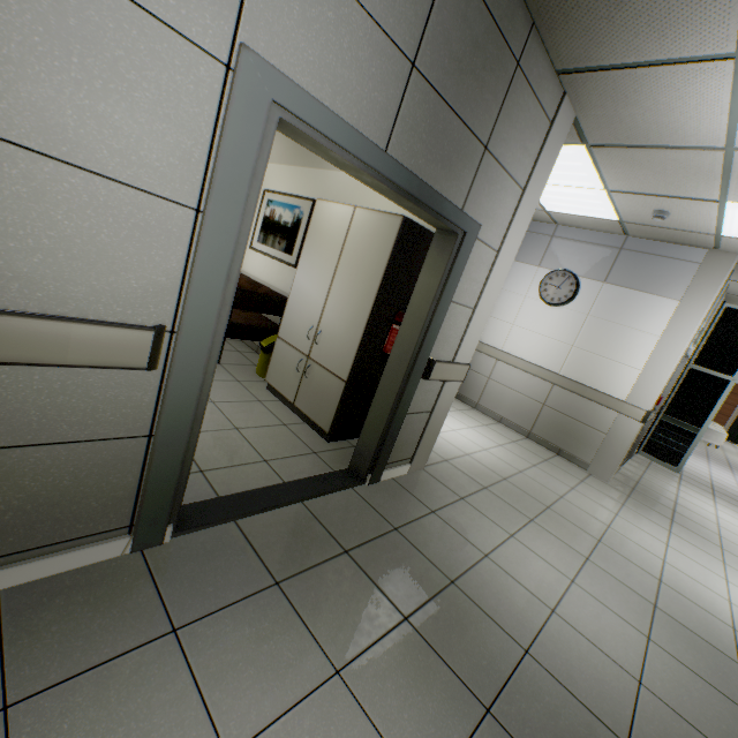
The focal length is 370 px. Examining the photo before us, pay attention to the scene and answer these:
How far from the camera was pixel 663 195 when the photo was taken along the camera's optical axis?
3723 millimetres

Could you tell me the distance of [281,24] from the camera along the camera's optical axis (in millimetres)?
1338

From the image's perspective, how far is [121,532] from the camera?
1732mm

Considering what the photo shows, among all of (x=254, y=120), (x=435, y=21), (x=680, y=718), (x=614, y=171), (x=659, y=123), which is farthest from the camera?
(x=614, y=171)

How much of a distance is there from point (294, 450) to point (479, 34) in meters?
3.03

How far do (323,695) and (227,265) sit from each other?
70.5 inches

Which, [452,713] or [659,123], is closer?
[452,713]

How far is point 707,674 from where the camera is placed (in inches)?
91.9

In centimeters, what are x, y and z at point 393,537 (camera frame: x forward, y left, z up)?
(255, -17, -117)

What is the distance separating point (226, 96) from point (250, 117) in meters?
0.09

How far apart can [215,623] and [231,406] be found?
2.19m

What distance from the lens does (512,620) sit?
7.22ft

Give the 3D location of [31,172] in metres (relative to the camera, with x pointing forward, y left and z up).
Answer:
(1.07, 0.97, 0.57)

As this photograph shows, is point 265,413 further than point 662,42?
Yes

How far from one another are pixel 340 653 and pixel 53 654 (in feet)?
3.58

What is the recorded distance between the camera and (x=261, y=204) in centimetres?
548

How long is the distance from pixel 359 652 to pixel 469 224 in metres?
2.57

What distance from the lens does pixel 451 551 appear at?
2.62 meters

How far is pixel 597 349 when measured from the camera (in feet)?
17.8

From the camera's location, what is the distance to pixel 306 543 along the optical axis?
2223 millimetres

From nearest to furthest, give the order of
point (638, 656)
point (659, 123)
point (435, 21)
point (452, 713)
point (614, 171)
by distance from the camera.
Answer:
point (452, 713), point (435, 21), point (638, 656), point (659, 123), point (614, 171)

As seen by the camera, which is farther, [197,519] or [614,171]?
[614,171]

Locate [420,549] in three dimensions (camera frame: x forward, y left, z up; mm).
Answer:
(2527, -351, -1236)
